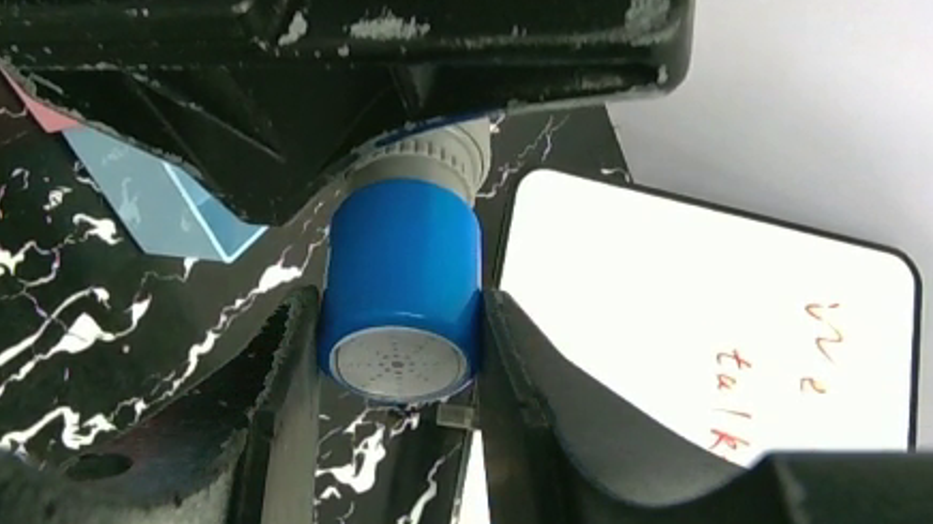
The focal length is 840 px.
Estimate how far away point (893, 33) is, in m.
0.522
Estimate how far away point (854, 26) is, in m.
0.536
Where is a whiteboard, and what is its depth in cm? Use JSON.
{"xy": [760, 336], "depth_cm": 55.0}
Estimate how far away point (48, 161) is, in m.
0.369
